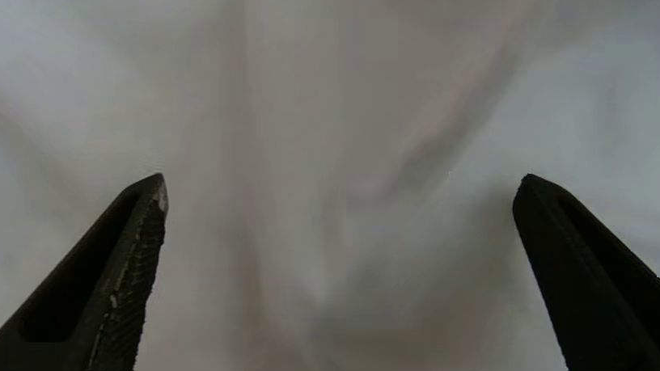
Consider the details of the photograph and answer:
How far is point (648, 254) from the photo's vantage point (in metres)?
0.133

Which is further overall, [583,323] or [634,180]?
[634,180]

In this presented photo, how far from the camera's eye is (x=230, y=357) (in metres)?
0.128

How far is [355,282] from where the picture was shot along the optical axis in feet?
0.430

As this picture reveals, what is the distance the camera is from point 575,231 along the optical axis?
0.100m

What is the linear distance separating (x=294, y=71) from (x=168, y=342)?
8.2cm

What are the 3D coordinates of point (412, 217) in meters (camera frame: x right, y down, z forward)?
(0.021, 0.008, 0.133)

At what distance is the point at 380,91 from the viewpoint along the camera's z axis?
149mm

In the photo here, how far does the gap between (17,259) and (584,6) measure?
17.2 cm

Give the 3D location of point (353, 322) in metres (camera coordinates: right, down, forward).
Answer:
(0.006, 0.034, 0.130)

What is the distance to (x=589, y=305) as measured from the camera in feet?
0.295

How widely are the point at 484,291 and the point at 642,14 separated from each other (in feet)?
0.292

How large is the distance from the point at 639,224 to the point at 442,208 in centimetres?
4.9

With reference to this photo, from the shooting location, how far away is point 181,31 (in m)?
0.165

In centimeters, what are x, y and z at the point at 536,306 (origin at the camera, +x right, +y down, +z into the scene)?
(5.1, 3.0, 13.1)

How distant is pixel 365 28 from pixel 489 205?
6.2cm

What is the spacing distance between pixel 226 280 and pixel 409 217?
0.050m

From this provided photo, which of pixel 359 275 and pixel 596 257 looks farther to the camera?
pixel 359 275

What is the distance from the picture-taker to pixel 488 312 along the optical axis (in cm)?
13.0

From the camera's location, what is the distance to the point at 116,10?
0.170 meters
